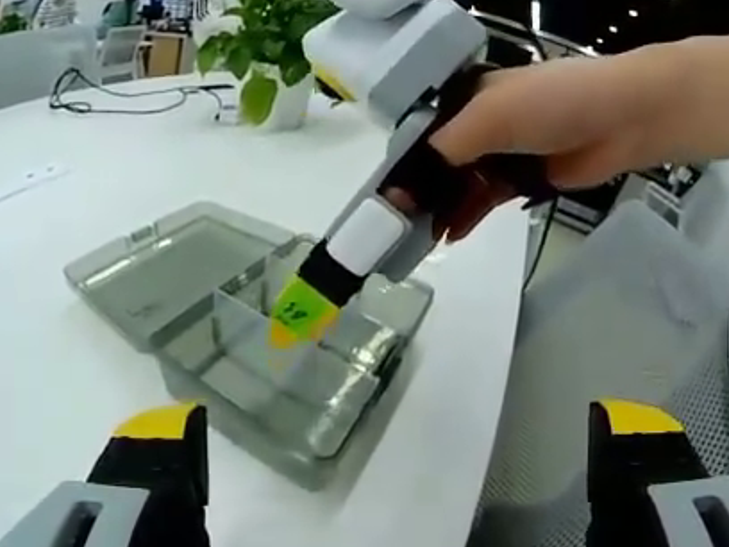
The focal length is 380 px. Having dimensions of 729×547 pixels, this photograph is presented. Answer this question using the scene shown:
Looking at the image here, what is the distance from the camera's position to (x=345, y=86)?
154mm

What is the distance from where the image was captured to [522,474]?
0.666ft

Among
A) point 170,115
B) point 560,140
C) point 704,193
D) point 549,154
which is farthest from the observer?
point 704,193

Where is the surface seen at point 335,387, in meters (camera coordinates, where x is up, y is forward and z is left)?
(-0.075, 0.241, 0.020)

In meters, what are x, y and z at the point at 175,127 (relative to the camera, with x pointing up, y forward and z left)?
(0.260, 0.599, 0.355)

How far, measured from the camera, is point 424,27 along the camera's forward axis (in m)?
0.128

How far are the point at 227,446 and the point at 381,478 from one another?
3.48 inches

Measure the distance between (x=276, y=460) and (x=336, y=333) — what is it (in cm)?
11.5

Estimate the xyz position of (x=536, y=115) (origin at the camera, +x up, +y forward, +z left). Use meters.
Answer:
(0.061, 0.127, -0.067)

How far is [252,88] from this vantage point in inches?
23.32

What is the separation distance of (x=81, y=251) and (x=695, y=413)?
0.472 metres

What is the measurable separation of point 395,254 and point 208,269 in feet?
0.556

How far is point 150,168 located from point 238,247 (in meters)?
0.264

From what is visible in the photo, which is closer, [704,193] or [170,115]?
[170,115]

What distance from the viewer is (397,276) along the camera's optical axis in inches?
6.94

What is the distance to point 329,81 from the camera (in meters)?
0.162

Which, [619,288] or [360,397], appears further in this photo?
[619,288]

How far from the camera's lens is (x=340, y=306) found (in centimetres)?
17.5

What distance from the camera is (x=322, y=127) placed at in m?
0.775

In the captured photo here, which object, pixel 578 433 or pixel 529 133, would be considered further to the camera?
pixel 578 433

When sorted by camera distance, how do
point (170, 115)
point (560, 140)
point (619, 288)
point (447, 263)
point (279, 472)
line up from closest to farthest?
point (560, 140)
point (279, 472)
point (619, 288)
point (447, 263)
point (170, 115)

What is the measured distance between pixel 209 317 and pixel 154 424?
0.480ft

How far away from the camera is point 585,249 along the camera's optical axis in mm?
335
